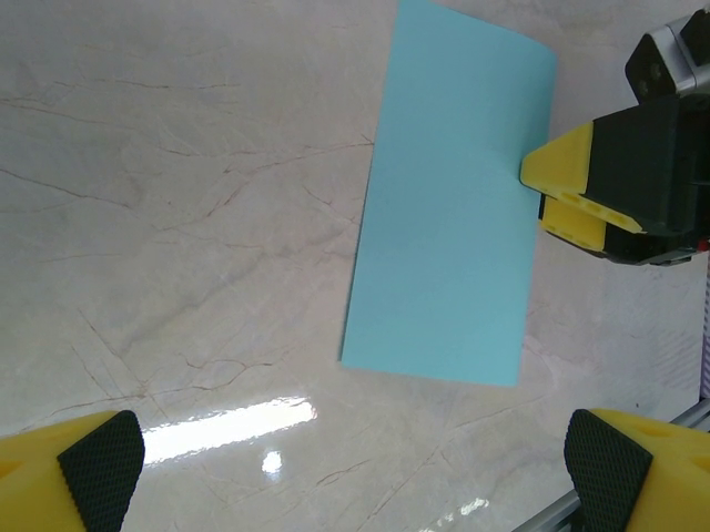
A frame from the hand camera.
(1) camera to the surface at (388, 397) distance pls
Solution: 0.230 metres
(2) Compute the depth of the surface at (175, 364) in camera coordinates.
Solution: 0.162 metres
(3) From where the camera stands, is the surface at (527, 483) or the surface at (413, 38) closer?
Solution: the surface at (413, 38)
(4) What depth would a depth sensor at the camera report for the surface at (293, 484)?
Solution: 0.197 metres
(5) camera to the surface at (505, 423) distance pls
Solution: 0.297 metres
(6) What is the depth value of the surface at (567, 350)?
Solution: 0.345 metres
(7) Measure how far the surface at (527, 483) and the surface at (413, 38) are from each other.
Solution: 0.312 metres
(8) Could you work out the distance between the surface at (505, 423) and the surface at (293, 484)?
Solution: 0.167 metres
